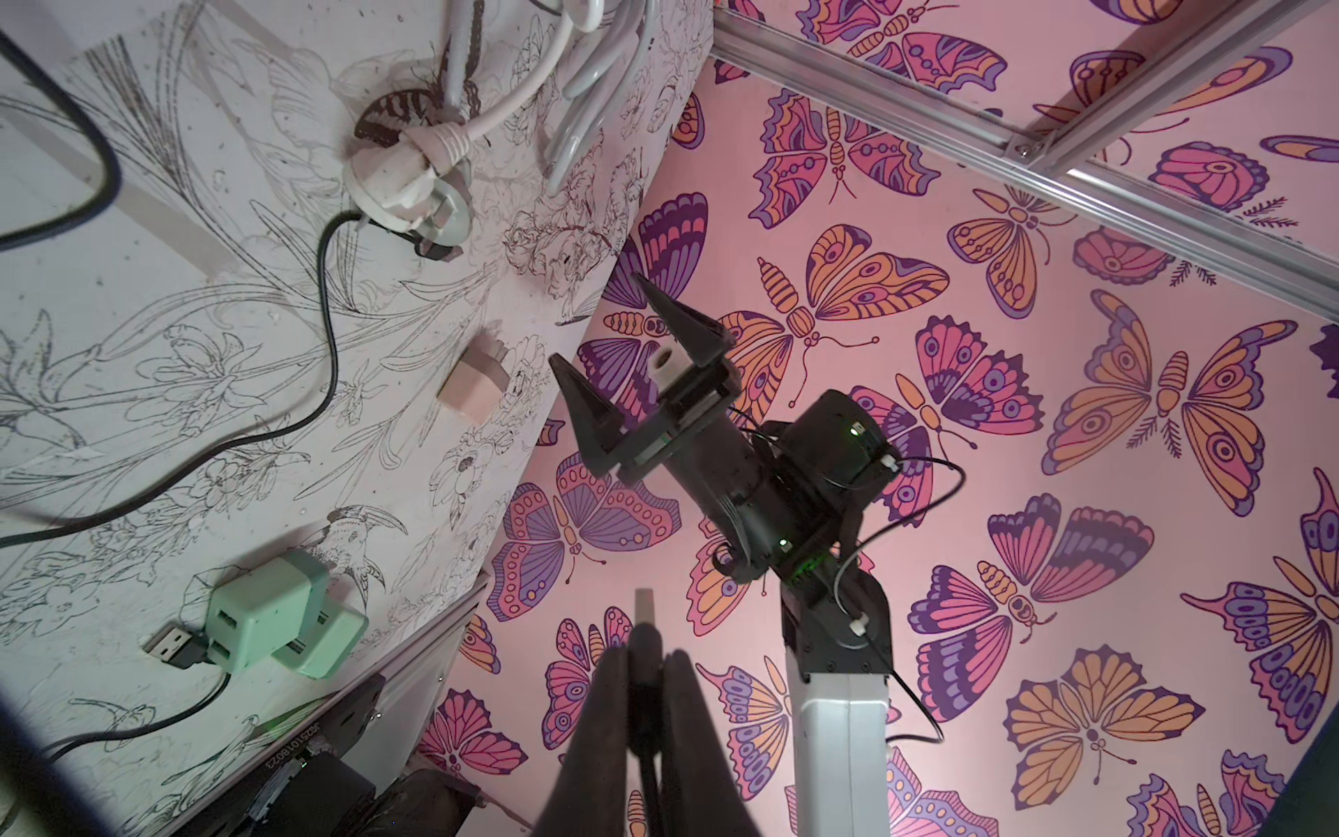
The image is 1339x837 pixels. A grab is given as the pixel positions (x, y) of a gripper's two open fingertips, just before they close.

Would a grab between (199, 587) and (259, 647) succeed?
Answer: Yes

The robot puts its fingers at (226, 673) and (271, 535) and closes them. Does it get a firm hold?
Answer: Yes

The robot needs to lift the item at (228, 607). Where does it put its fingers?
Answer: [[191, 685], [312, 527]]

